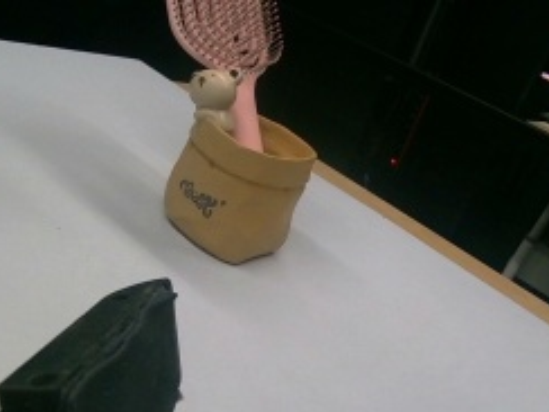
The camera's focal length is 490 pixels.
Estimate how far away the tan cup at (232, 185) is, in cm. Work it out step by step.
Physical span ≈ 7.6 cm
Endpoints: (177, 165), (293, 208)
Span in pixels = √((293 − 177)² + (208 − 165)²) = 124 px
Depth = focal length × physical span / span in pixels = 490 × 7.6 / 124 = 30.0 cm
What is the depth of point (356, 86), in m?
1.617
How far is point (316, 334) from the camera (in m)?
0.282
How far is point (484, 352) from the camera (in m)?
0.336
